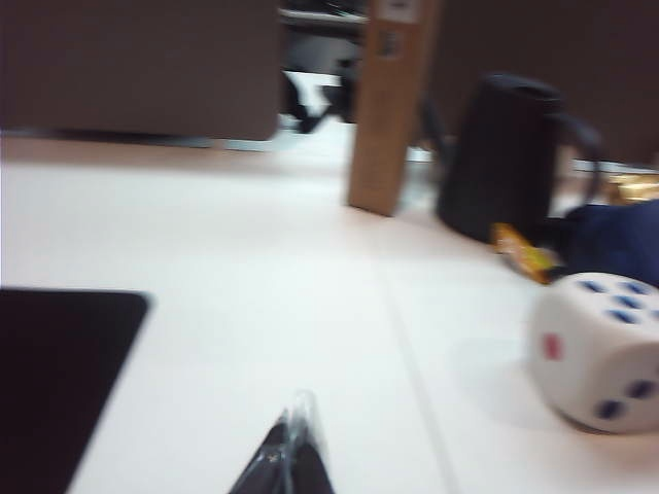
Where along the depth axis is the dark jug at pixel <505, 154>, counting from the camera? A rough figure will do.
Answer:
0.52 meters
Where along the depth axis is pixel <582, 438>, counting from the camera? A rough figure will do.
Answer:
0.31 meters
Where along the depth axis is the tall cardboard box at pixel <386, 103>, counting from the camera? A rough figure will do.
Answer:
0.53 meters
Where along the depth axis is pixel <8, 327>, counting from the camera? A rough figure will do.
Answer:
0.35 meters
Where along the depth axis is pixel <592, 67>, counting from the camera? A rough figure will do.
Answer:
0.76 meters
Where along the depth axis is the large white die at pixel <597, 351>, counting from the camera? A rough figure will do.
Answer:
0.29 meters
